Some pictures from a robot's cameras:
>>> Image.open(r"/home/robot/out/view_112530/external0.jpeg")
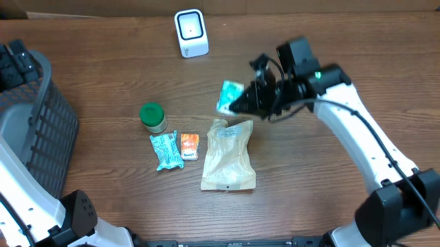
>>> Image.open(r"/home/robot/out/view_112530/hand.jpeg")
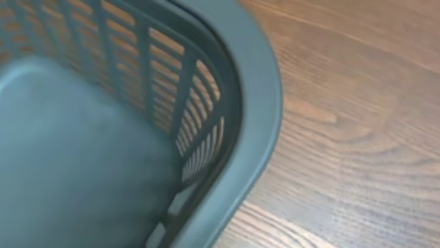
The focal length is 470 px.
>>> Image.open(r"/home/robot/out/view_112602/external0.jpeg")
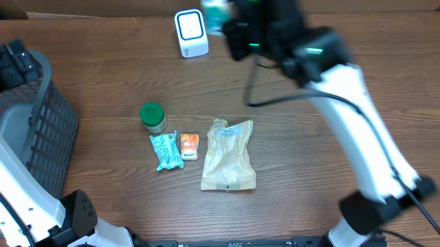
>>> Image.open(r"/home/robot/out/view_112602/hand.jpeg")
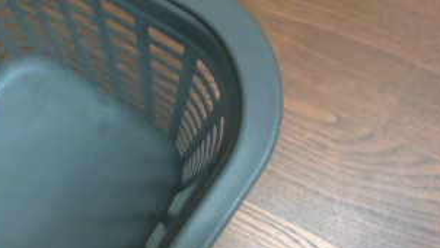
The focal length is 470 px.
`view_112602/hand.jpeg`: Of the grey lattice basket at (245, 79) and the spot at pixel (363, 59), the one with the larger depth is the spot at pixel (363, 59).
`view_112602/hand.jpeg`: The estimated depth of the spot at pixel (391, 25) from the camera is 0.55 m.
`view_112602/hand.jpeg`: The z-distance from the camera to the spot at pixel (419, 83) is 0.54 m.
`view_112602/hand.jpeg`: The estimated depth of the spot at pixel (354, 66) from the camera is 0.54 m.
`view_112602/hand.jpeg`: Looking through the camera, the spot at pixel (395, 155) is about 0.52 m away.
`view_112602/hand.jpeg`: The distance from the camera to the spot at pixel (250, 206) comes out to 0.50 m.
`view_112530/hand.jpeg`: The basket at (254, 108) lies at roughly 0.23 m from the camera.
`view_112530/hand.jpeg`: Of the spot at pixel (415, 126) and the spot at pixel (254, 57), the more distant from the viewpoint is the spot at pixel (415, 126).
